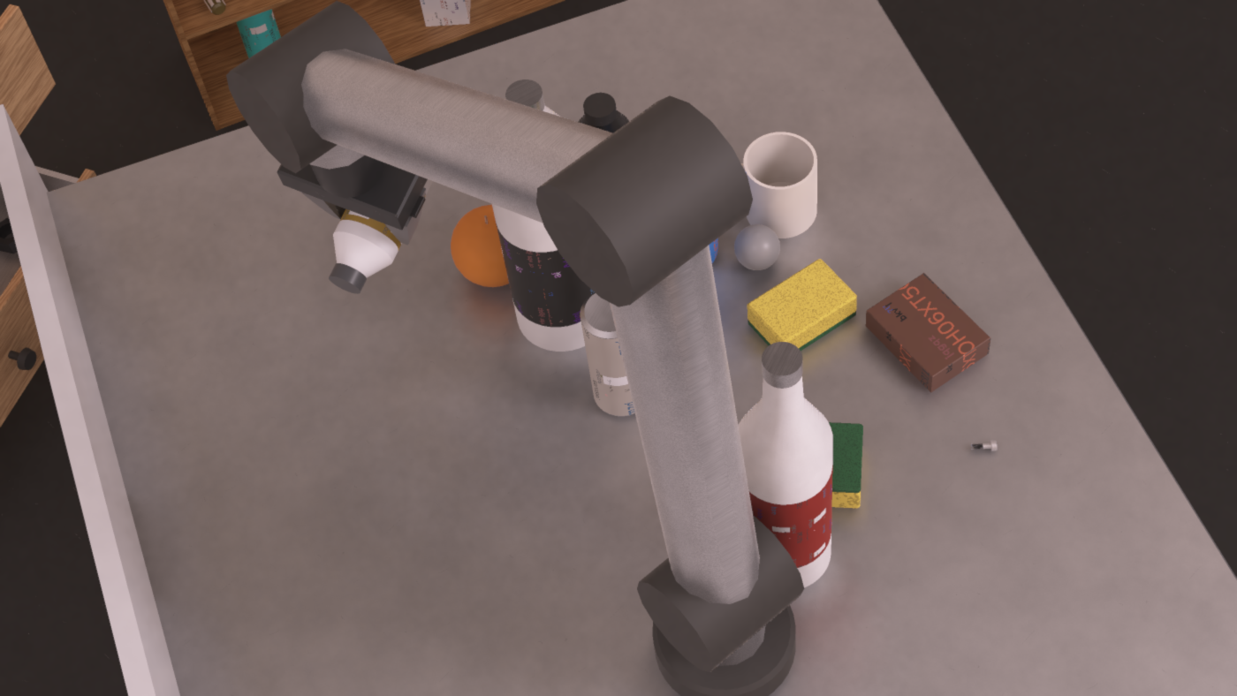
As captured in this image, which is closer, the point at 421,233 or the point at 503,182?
the point at 503,182

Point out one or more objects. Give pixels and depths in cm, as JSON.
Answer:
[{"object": "box", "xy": [928, 332], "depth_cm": 179.1}, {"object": "mug", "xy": [782, 183], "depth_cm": 192.6}]

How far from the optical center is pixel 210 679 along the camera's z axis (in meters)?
1.69

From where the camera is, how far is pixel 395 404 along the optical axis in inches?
71.90

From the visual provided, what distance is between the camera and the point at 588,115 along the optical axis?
184.0cm

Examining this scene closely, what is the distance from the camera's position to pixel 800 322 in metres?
1.80

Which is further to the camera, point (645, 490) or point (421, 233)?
point (421, 233)

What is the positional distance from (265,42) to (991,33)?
1.03m

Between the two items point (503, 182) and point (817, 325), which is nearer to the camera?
point (503, 182)

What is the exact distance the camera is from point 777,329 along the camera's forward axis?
1801mm

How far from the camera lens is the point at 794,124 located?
1.97m

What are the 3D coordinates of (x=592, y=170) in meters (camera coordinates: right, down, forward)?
(-0.015, -0.104, 1.178)

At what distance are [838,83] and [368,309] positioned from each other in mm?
520

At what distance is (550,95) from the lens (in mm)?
2016

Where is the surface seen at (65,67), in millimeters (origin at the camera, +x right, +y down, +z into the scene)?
(-812, -412, 2939)

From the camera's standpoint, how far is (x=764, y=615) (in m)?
1.56

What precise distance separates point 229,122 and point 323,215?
0.95m

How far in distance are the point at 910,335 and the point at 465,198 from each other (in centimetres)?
46.2
